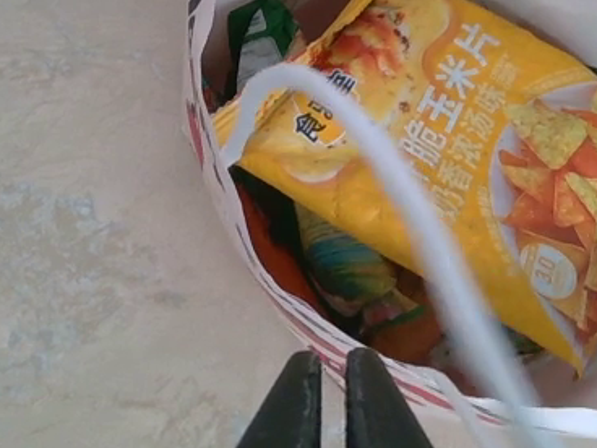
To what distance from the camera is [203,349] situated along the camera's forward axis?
400 mm

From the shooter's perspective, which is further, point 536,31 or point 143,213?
point 143,213

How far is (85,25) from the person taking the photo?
408mm

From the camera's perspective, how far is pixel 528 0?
0.257 m

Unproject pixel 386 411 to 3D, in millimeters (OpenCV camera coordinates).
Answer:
(10, 22, 75)

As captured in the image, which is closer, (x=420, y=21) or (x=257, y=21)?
(x=420, y=21)

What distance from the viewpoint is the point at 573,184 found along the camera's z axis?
8.95 inches

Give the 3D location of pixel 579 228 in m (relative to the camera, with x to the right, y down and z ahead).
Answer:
(0.100, 0.001, 0.221)

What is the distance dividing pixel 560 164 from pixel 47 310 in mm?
299

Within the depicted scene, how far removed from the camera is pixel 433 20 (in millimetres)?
246

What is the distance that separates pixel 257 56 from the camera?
0.889 feet

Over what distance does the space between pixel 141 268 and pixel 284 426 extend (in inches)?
13.29

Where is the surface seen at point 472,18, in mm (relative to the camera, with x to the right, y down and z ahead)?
(72, -84, 250)

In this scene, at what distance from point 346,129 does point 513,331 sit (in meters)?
0.095

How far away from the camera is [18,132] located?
393mm

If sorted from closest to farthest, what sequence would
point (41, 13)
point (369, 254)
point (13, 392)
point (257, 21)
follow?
point (369, 254), point (257, 21), point (13, 392), point (41, 13)

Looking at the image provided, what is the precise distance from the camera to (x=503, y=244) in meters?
0.212

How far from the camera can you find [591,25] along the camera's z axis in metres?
0.246

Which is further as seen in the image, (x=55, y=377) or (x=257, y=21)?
(x=55, y=377)

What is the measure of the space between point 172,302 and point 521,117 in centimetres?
24.6

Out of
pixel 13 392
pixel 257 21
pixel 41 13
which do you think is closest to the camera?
pixel 257 21

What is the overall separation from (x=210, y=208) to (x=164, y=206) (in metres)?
0.028

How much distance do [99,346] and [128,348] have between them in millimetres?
17
